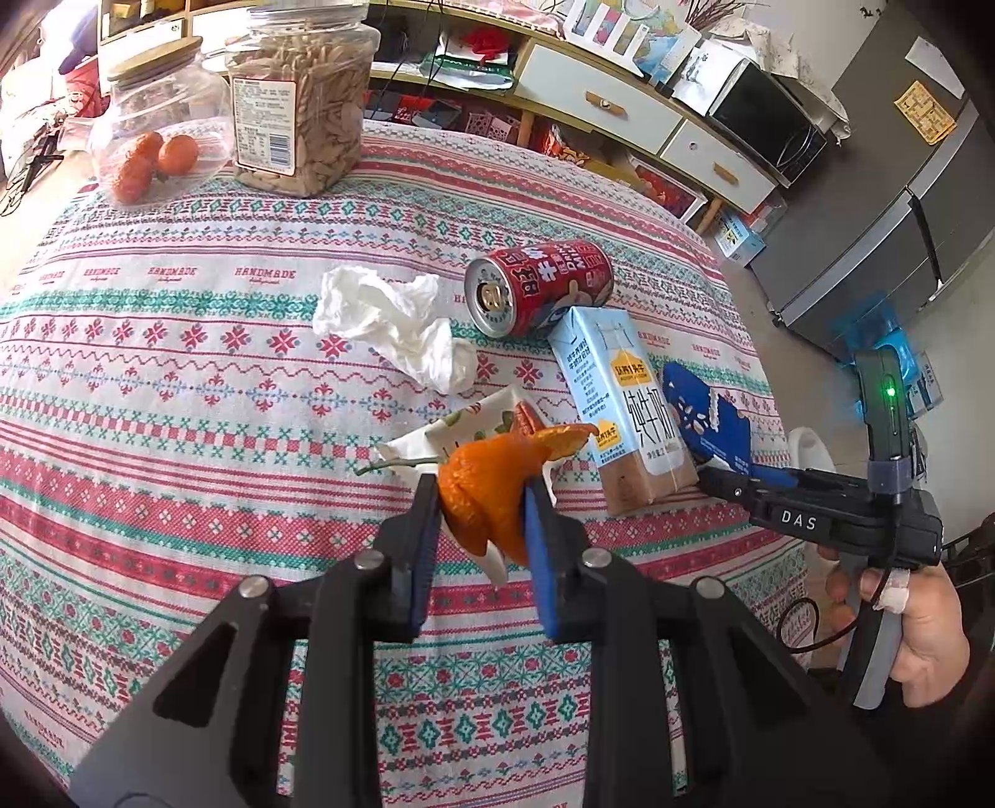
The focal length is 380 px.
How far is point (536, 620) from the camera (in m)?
0.16
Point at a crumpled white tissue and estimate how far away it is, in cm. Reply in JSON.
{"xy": [398, 323], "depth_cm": 17.3}
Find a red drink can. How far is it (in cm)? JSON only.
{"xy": [538, 286], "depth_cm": 19.9}
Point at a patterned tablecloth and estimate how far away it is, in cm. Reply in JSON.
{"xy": [187, 385], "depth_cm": 15.4}
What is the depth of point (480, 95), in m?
0.76
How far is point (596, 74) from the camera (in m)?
0.70
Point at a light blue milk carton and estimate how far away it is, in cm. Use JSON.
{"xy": [622, 404], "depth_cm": 19.0}
